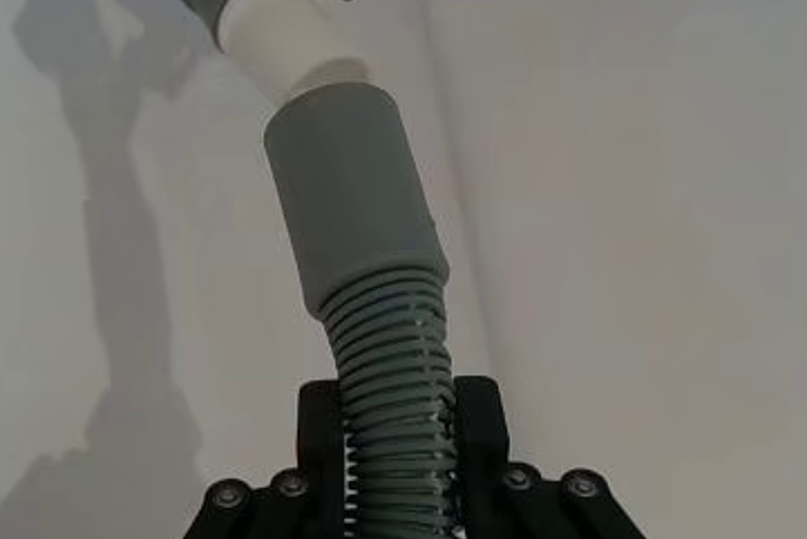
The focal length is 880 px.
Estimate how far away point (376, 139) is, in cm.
17.7
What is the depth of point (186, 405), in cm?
26.4
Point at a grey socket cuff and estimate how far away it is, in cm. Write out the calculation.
Location: (340, 153)
Opposite edges: (284, 212), (417, 174)
Size in pixels = sqrt((417 - 284)^2 + (212 - 174)^2) = 138 px
Real size: about 2.8 cm
Distance from the camera = focal length * real size / size in pixels = 880 * 2.8 / 138 = 17.9 cm
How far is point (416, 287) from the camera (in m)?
0.17
